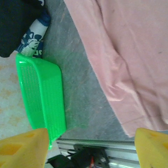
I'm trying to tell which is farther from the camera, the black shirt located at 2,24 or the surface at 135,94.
That's the black shirt located at 2,24.
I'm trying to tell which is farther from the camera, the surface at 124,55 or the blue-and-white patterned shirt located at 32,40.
That's the blue-and-white patterned shirt located at 32,40.
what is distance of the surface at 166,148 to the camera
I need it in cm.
6.9 cm, roughly.
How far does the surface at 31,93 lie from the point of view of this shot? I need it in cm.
About 65.6 cm from the camera.
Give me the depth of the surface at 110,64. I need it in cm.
About 30.5 cm.
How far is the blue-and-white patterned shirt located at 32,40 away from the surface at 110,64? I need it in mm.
Looks like 339 mm.
